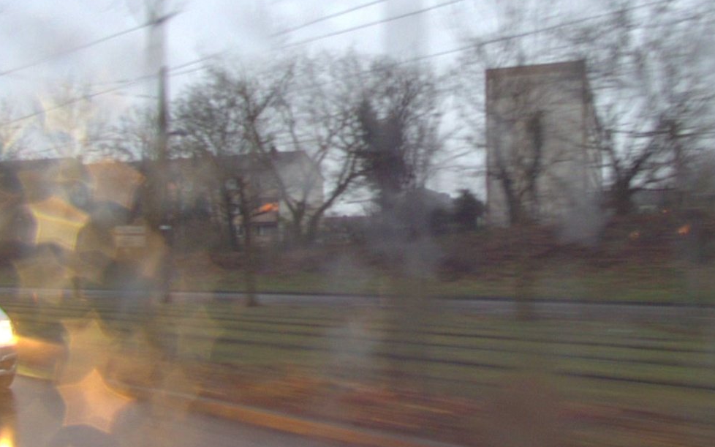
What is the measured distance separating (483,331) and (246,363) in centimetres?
627

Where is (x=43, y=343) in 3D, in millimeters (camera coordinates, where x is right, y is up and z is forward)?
(-5323, -1993, 12654)

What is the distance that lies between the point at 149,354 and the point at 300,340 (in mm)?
2770

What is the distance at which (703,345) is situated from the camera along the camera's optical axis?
10.9 m

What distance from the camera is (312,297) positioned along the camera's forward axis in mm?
32577

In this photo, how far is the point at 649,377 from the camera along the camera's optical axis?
7.94 meters

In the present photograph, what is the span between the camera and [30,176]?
3719 centimetres

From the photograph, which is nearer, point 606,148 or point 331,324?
point 331,324

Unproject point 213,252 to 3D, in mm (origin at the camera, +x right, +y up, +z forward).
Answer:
(-9249, -1845, 47611)

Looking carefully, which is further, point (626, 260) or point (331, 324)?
point (626, 260)

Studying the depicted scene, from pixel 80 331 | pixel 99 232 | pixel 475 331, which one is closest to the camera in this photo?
pixel 475 331

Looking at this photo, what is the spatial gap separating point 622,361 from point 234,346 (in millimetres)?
6173

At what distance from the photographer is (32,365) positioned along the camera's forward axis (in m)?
9.92

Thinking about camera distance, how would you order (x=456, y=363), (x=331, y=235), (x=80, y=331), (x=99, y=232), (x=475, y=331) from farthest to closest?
(x=99, y=232)
(x=331, y=235)
(x=80, y=331)
(x=475, y=331)
(x=456, y=363)

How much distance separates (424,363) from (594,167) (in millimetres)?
24458

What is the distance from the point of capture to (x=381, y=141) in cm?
3955

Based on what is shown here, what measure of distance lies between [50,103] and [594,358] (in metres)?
25.8

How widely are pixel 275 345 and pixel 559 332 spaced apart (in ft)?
19.0

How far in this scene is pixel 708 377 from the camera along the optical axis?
7808 millimetres

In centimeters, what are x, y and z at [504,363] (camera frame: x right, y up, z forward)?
(194, -179, 946)

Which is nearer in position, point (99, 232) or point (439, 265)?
point (439, 265)

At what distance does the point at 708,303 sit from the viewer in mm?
21071

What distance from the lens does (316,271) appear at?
37.5m
